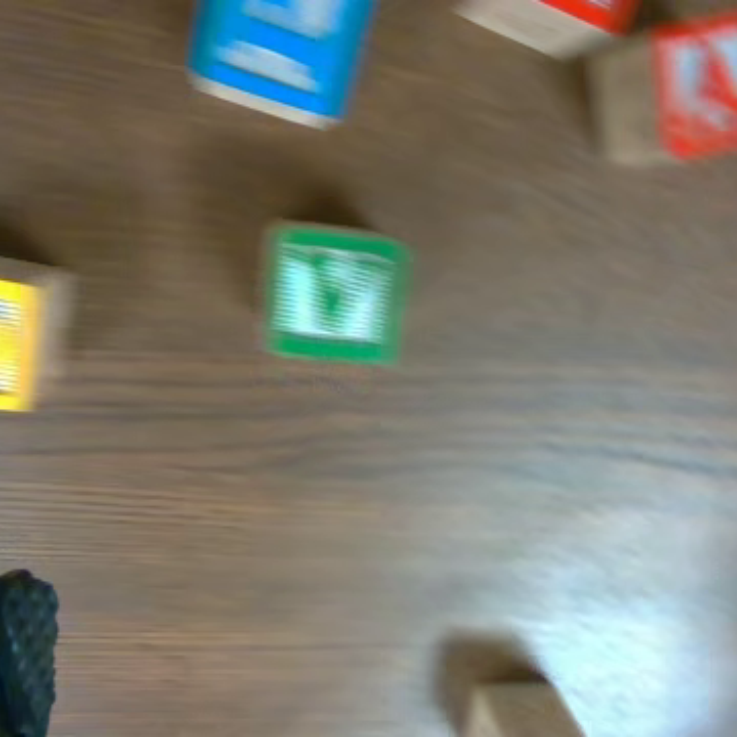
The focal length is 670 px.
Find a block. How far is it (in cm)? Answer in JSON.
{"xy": [336, 267], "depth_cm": 15.8}
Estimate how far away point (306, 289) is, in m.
0.16
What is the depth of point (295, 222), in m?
0.18
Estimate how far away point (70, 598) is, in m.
0.20
